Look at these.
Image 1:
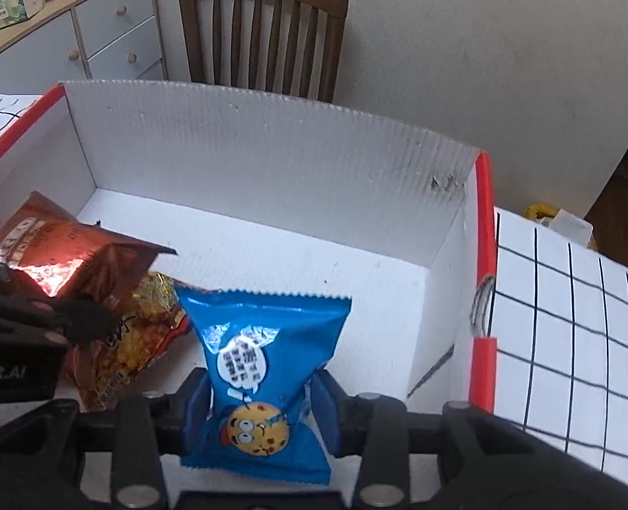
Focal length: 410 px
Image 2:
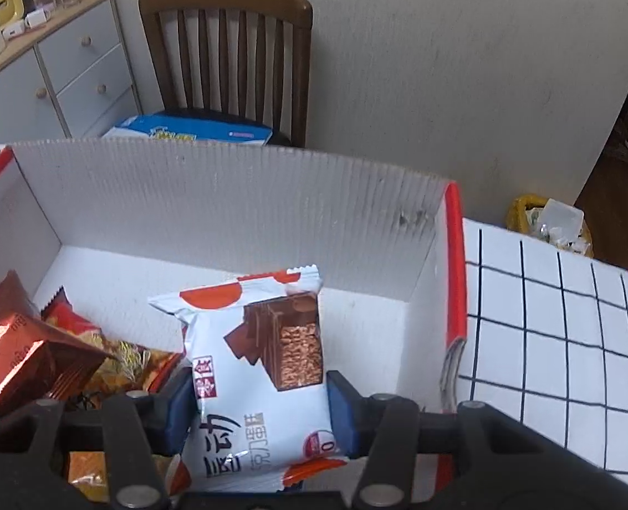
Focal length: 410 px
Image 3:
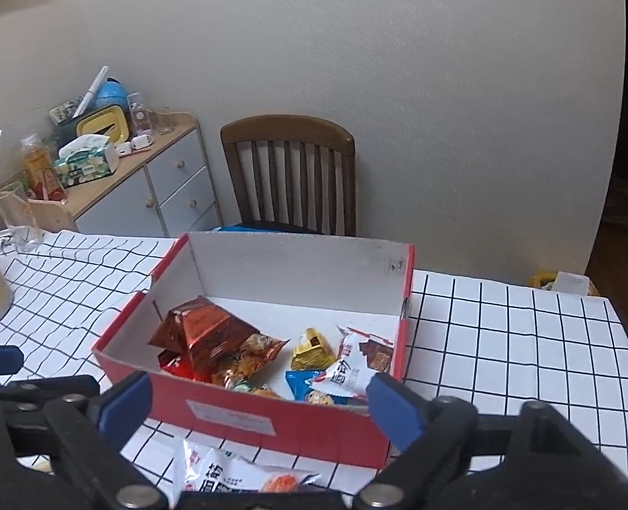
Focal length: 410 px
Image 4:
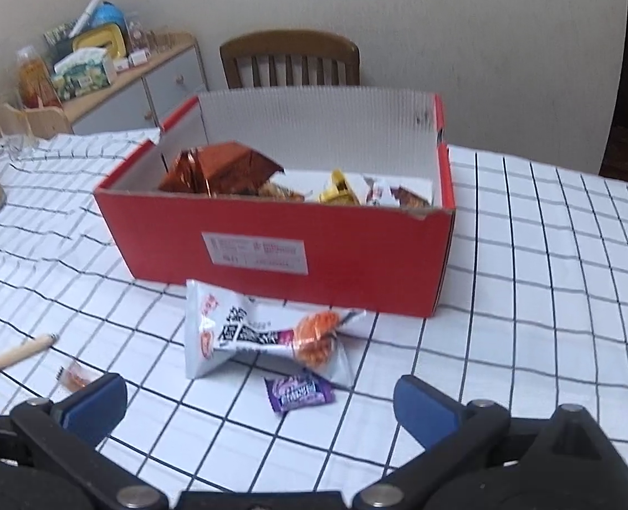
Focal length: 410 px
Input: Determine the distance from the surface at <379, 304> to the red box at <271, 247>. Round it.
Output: Best guess: 4 inches.
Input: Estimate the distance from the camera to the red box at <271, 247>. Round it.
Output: It's roughly 12 inches from the lens.
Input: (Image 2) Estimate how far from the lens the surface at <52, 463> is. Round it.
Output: About 2 inches from the camera.
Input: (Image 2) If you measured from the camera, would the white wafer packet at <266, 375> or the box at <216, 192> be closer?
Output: I'd say the white wafer packet.
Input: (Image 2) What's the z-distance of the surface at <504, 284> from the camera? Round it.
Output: Roughly 11 inches.
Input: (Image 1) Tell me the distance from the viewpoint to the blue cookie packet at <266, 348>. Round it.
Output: The depth is 5 inches.
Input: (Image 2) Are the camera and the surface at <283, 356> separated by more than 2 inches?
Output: Yep
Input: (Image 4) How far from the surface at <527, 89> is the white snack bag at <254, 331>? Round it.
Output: Estimated: 44 inches.
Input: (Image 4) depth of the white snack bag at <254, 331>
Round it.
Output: The camera is 11 inches from the white snack bag at <254, 331>.
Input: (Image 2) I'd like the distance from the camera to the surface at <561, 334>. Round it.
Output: About 10 inches.
